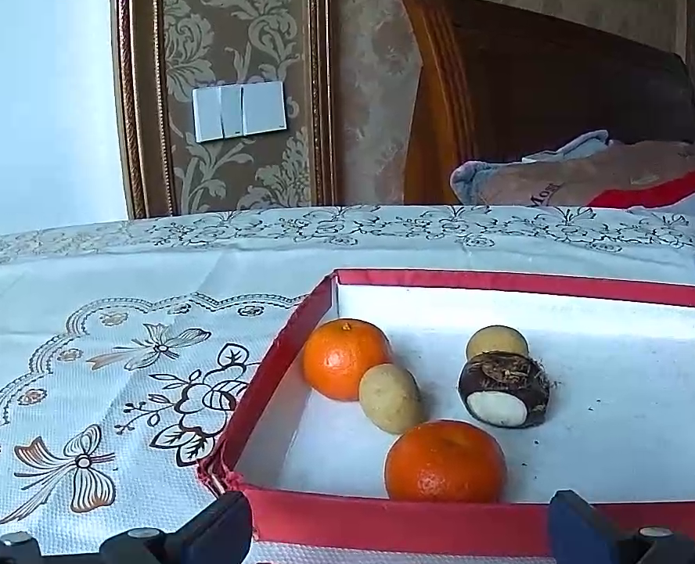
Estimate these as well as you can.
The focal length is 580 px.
- Give me the range from the camera to the wooden chair near (533,83). Answer in millimeters.
- 1395 millimetres
- Tell me the distance between the wooden chair near (533,83) and the surface at (59,472). Answer in millimeters.
- 1438 millimetres
- Which is nearer to us in this shot, the surface at (645,228) or the surface at (181,448)?
- the surface at (181,448)
- I'd like the distance from the camera to the surface at (59,472). Answer in millimeters.
- 233 millimetres
- Seen from the camera, which is farther off, the red-rimmed shallow tray near (400,523) or the surface at (683,289)?
- the surface at (683,289)
- What distance separates the surface at (688,1) from the camera (millimeters)?
- 2232 millimetres
- What's the depth of the surface at (631,59) in this frame (millimeters)?
- 1836 millimetres
- Is the separation between the surface at (2,433) and the camera under 100 millimetres? Yes or no?
- no
